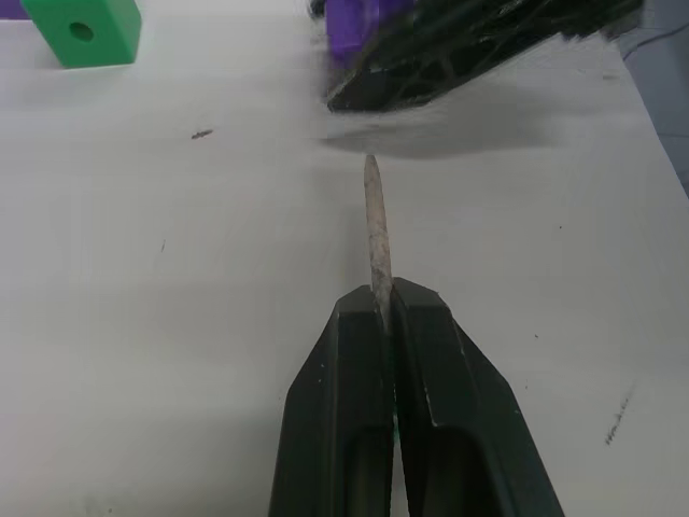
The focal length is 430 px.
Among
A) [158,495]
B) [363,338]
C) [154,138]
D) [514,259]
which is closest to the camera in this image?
[363,338]

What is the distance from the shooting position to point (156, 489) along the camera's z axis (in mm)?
96

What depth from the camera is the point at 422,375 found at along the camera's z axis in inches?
2.55

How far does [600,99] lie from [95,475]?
0.666 ft

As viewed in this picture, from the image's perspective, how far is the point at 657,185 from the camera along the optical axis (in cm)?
14.1

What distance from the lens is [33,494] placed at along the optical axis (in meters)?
0.10

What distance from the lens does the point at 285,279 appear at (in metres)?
0.12

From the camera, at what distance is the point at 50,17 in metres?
0.15

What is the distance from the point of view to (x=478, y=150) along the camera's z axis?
0.15m

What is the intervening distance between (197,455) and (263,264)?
52 mm

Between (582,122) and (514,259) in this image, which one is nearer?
(514,259)

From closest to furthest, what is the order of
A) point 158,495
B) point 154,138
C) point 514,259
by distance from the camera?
point 158,495 → point 514,259 → point 154,138

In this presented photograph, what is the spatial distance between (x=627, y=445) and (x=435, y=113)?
0.386ft

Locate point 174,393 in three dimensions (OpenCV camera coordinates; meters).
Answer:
(-0.043, 0.034, 0.106)

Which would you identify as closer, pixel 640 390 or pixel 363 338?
pixel 363 338

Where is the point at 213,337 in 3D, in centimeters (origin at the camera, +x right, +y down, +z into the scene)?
(-3.5, 2.2, 11.3)

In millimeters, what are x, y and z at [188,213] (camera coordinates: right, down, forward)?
(-49, -14, 133)

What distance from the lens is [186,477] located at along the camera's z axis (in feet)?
0.32

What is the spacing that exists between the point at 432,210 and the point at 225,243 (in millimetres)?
65

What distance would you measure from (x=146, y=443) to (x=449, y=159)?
0.400 ft

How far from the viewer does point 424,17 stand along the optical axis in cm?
11.0

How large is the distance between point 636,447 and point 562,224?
0.07m
